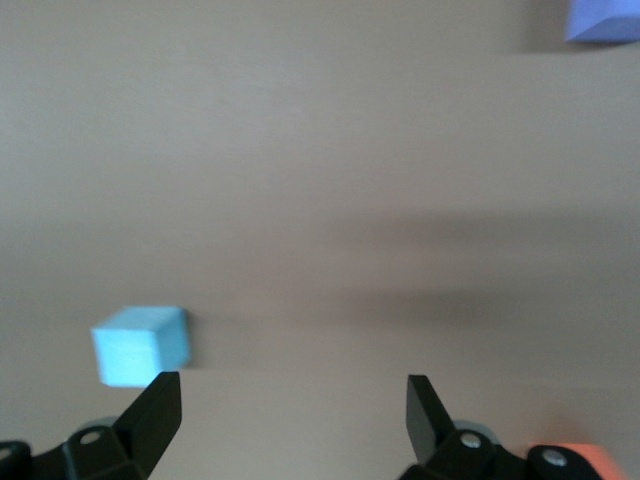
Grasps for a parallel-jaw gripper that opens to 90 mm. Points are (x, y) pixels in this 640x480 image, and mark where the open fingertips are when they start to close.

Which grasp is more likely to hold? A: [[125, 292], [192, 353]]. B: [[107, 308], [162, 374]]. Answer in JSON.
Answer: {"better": "B", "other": "slips"}

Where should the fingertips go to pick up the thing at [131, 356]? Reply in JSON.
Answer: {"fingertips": [[145, 304], [146, 381]]}

